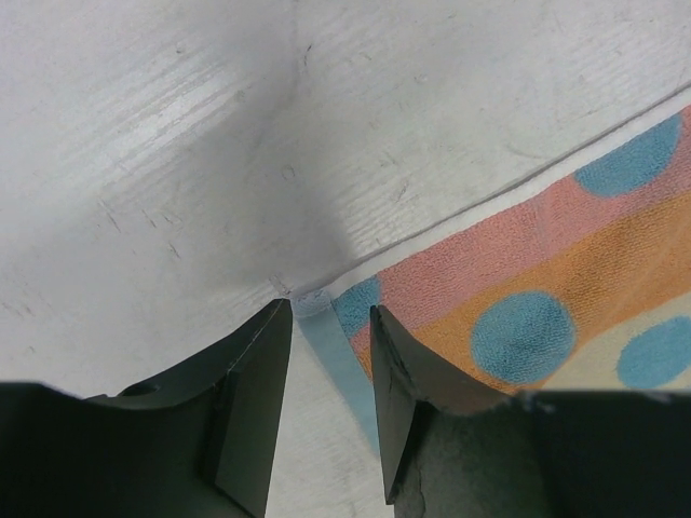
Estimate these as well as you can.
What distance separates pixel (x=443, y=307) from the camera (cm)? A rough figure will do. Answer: 18 cm
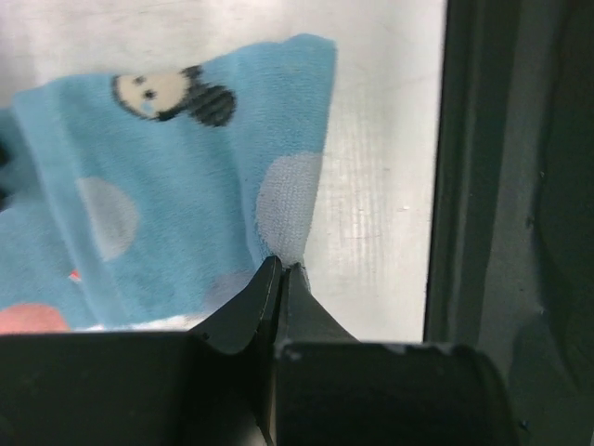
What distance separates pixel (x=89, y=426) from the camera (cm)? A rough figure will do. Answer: 3 cm
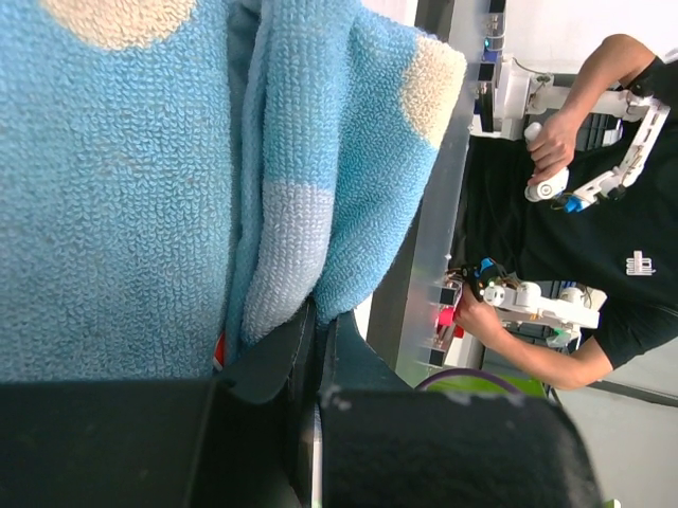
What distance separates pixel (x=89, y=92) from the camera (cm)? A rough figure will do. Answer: 7 cm
